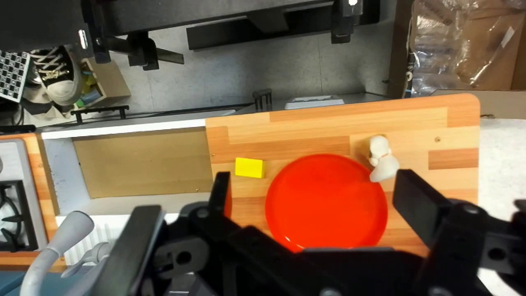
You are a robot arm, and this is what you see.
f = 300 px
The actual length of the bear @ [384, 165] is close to 6.2 centimeters.
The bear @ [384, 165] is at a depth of 42.5 centimeters.
